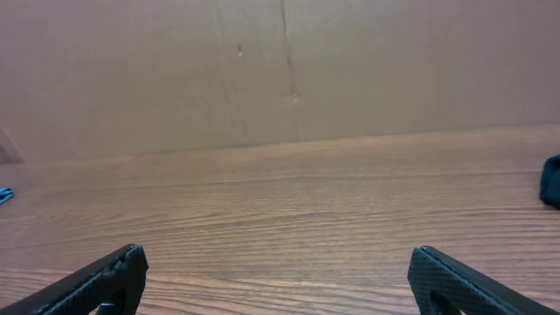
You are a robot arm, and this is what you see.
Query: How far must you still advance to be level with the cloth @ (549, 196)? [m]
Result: Roughly 0.217 metres
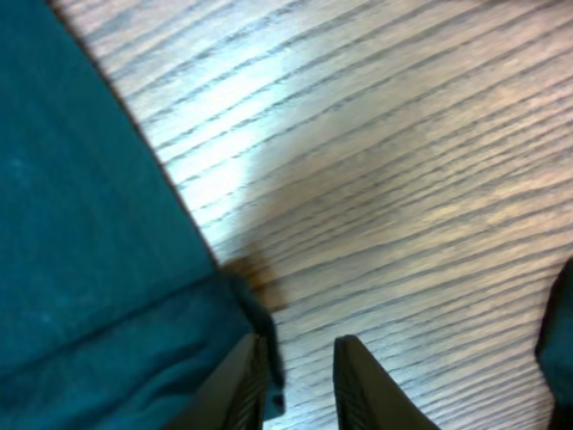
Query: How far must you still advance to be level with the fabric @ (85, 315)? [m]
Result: Roughly 0.061 metres
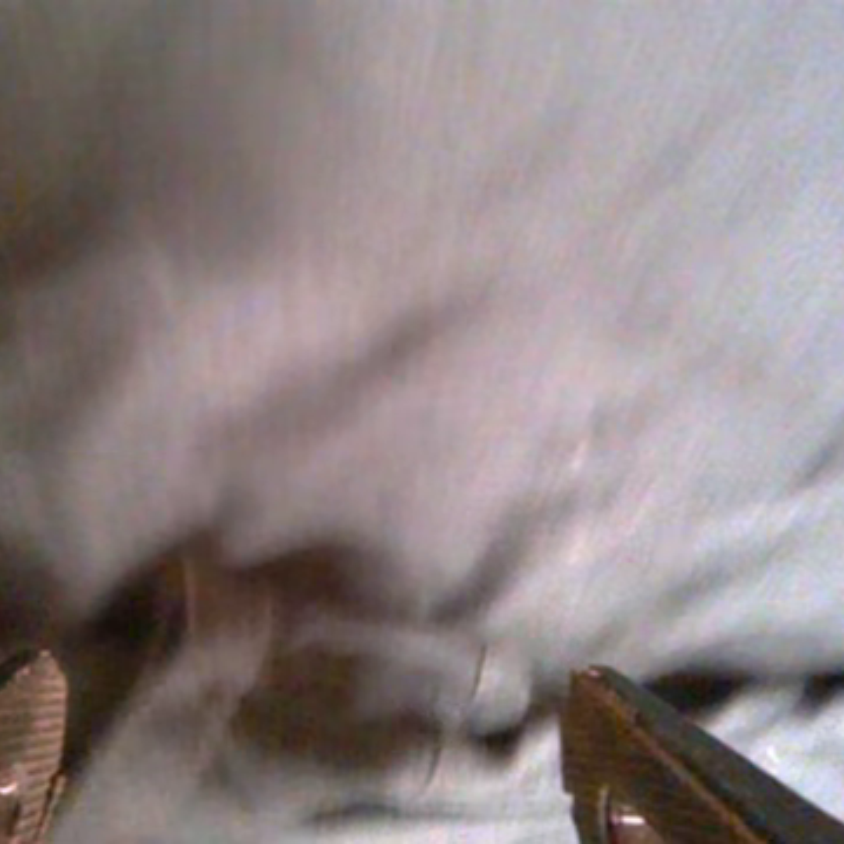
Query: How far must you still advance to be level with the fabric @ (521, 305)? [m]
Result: Roughly 0.067 metres
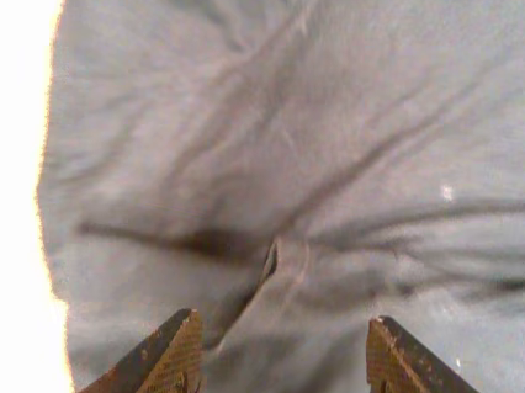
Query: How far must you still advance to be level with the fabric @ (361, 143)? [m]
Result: Roughly 0.119 metres
